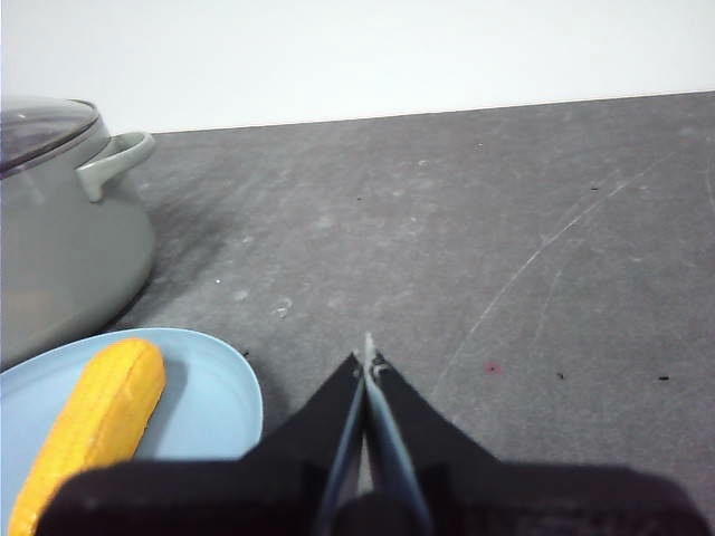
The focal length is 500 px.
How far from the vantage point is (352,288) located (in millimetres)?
386

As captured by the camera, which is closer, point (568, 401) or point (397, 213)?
point (568, 401)

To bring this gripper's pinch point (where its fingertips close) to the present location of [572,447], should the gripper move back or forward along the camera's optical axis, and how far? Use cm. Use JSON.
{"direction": "forward", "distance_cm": 11.2}

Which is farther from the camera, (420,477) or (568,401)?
(568,401)

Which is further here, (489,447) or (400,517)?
(489,447)

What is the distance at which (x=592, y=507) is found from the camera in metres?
0.053

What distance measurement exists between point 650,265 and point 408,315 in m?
0.178

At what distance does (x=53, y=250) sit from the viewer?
0.316 meters

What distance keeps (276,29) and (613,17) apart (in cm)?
44.6

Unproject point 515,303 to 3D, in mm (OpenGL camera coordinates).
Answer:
(102, -25, -345)

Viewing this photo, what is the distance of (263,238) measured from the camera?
1.564 feet

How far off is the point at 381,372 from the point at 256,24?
72.5cm

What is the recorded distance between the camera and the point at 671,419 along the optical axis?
25.2 cm

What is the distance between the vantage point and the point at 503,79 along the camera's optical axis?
704mm

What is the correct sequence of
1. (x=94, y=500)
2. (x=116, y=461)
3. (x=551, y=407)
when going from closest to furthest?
(x=94, y=500) < (x=116, y=461) < (x=551, y=407)

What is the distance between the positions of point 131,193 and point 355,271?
0.589ft

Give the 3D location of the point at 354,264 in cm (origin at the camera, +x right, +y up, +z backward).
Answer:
(-1.0, 0.2, -41.6)

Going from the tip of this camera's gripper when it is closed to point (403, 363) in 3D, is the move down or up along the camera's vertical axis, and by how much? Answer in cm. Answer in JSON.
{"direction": "down", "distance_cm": 3.4}

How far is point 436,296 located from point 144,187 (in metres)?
0.443

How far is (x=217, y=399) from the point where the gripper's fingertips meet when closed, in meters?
0.189

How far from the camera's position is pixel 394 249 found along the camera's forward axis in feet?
1.408

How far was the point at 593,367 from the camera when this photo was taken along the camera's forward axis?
287 mm

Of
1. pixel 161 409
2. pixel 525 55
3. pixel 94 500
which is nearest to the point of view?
pixel 94 500

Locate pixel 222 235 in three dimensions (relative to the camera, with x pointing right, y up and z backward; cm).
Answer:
(-14.1, 3.1, -49.4)

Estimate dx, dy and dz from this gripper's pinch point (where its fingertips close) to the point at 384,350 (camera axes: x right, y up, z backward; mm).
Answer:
(12, -28, -189)

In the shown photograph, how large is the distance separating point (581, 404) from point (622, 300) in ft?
0.326

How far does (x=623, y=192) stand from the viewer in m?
0.459
